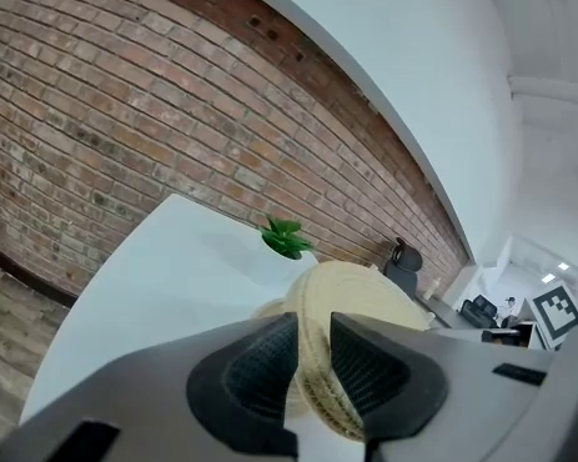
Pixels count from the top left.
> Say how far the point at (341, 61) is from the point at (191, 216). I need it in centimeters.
71.3 centimeters
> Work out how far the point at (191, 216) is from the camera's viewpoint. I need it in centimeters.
53.9 centimeters
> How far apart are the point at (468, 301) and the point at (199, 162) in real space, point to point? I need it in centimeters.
296.8 centimeters
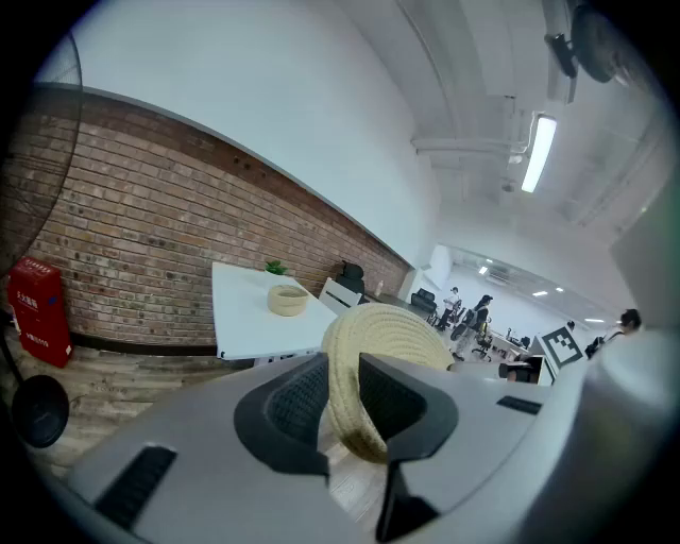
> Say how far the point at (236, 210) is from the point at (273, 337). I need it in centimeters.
84.1 centimeters
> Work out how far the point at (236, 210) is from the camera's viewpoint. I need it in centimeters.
86.7 centimeters
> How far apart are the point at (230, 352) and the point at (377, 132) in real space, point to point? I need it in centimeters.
188.5 centimeters
